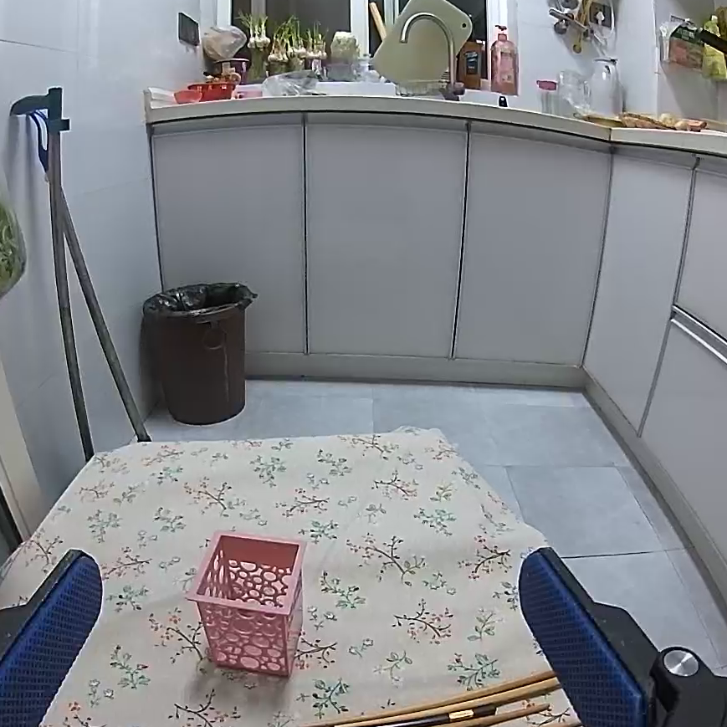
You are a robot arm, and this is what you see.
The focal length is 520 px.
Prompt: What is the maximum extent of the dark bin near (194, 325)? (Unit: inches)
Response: 14.5 inches.

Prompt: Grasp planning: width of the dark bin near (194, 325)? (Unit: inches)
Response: 9.1 inches.

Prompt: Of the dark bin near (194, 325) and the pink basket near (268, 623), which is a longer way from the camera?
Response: The dark bin.

